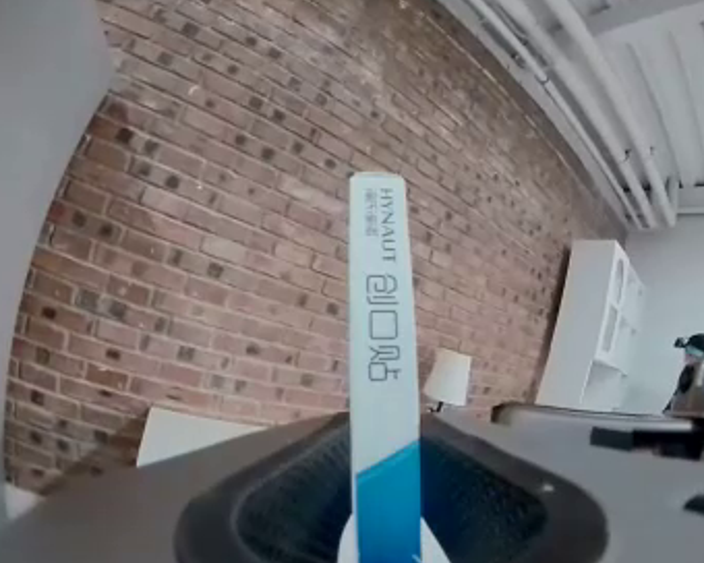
Depth reading at pixel (299,63)? 0.84 metres
State how much farther from the camera pixel (663,268) is than pixel (417,261). 0.78 metres
Report the depth value at pixel (369,50). 0.95 metres
the camera and pixel (599,110) more than 0.6 metres apart? yes
Check whether the distance from the camera to pixel (570,336) is below 3 metres. yes
